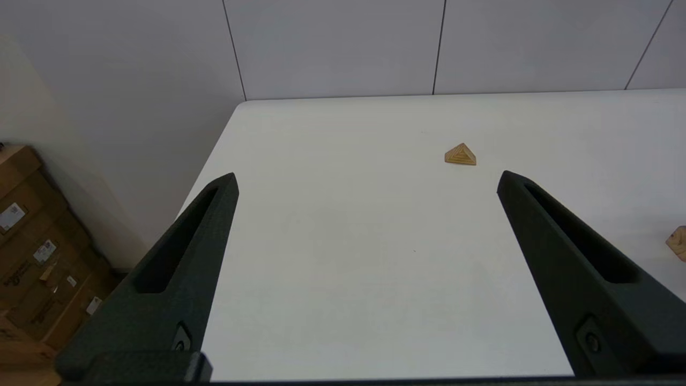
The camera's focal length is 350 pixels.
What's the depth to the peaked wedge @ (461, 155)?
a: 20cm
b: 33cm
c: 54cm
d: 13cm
c
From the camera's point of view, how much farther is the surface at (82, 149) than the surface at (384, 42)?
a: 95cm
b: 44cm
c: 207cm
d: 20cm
d
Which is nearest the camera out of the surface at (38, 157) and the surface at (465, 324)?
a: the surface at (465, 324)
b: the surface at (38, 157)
a
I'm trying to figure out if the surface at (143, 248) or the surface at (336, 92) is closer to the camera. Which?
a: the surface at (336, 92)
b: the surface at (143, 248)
a
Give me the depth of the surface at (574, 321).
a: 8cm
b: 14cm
a
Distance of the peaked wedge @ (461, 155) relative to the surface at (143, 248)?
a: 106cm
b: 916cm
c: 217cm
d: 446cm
a
